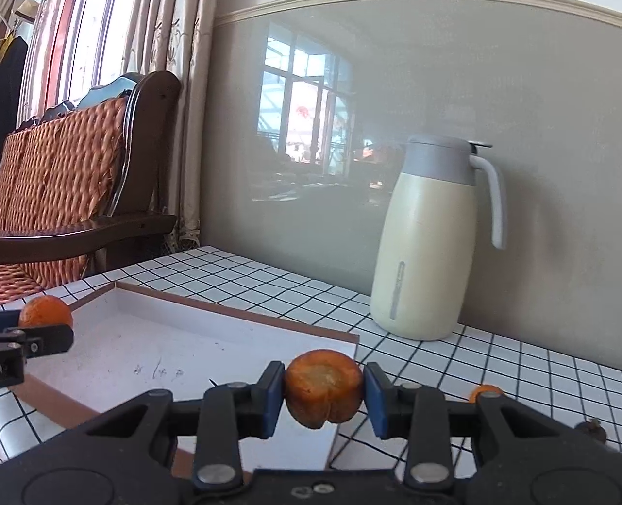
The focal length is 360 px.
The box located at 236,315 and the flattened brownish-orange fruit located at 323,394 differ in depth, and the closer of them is the flattened brownish-orange fruit.
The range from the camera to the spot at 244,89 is 0.734 metres.
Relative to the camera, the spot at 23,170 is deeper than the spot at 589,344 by 0.667 metres.
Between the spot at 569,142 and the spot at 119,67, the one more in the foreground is the spot at 569,142.
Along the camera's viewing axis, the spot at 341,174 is 0.647 metres out.
